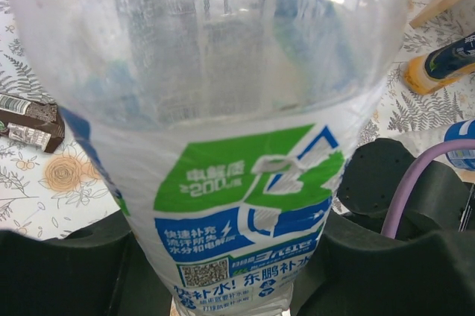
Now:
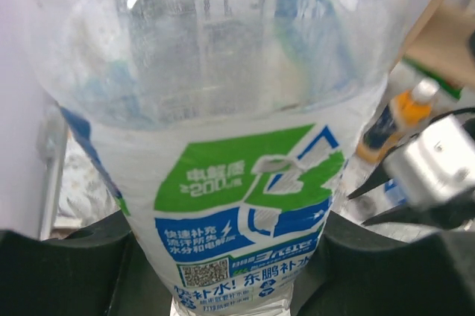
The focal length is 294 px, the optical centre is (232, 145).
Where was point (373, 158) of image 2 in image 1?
[424, 91]
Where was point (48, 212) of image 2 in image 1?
out of view
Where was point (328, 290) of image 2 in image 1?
on the gripper
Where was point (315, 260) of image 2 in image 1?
on the gripper
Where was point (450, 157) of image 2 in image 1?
out of view
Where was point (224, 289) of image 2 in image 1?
moved
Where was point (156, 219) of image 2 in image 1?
on the gripper
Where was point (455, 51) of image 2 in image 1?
out of view
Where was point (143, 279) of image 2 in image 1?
on the gripper
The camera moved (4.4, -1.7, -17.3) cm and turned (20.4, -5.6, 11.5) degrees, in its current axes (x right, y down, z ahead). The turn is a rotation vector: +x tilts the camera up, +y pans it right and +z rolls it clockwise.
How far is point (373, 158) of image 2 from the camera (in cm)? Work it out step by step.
Same point in image 1: (424, 91)
Lens distortion: small
With the camera's turn undone = (424, 91) rotated by (-20.4, 5.6, -11.5) degrees = (457, 154)
Shift in x = 457 - 373 = 84 px
Pixels from centre = 457 - 232 = 225 px
Depth = (focal length * move right - pixels from centre * move ahead) / shift = (294 * 4.4 - 225 * (-17.3)) / 84 = (1293.6 - (-3892.5)) / 84 = 5186.1 / 84 = 61.7 cm
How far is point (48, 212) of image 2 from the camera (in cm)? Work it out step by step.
Same point in image 1: out of view, so can't triangulate
Depth ≈ 54.9 cm
